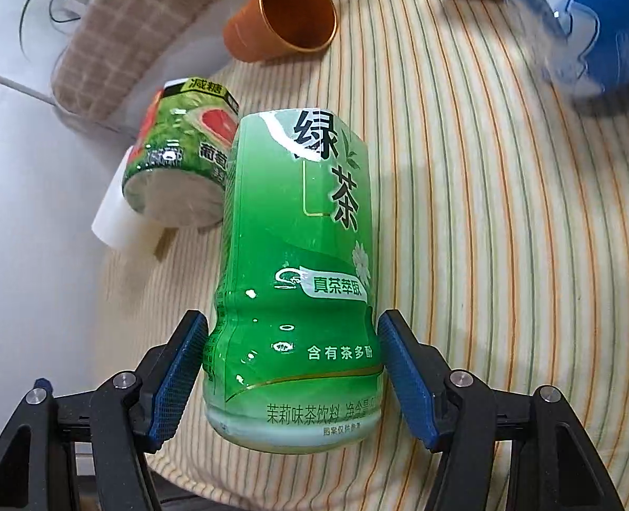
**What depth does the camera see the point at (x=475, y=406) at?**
approx. 6.6 centimetres

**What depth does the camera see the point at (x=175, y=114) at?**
approx. 19.6 centimetres

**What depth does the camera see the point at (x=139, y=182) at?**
approx. 18.6 centimetres

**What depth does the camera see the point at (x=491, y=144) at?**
approx. 13.1 centimetres

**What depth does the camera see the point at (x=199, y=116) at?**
approx. 20.2 centimetres

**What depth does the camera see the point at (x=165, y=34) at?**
approx. 30.6 centimetres

